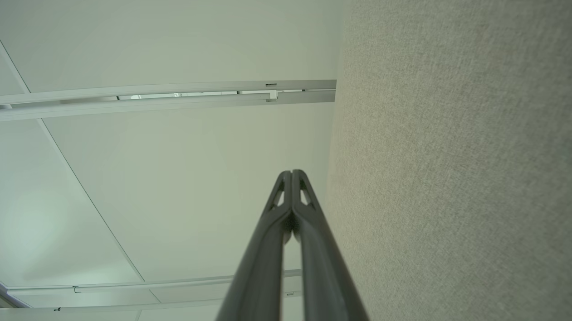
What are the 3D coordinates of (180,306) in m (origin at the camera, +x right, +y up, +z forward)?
(-0.510, -0.707, 1.050)

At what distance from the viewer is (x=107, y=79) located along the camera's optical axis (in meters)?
0.567

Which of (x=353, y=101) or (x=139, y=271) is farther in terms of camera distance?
(x=139, y=271)

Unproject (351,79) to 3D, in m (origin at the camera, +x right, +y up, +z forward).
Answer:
(0.091, 0.114, 0.311)

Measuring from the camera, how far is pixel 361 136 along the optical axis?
28.5cm

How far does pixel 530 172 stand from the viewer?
0.106 meters

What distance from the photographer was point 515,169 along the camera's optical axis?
0.368 feet

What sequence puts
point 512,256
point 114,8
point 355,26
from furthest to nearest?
point 114,8 > point 355,26 > point 512,256

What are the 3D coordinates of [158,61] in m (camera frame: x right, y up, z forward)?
(-0.330, 0.256, 0.562)

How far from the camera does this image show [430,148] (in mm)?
171

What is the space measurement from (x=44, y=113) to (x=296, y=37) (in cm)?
74.0

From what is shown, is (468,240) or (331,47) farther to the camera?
(331,47)

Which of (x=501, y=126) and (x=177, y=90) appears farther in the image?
(x=177, y=90)

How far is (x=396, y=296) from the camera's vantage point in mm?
226

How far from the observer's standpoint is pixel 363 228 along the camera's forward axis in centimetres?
29.9

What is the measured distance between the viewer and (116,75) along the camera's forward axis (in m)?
0.566

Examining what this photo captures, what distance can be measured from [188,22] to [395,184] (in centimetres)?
58.3

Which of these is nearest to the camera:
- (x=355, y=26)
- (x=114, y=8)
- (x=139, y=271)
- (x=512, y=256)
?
(x=512, y=256)

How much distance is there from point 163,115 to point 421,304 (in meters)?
0.693

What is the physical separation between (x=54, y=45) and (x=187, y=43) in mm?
332

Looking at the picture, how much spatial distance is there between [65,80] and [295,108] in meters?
0.627

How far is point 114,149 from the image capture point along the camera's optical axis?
2.183 feet

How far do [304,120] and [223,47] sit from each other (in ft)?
0.985
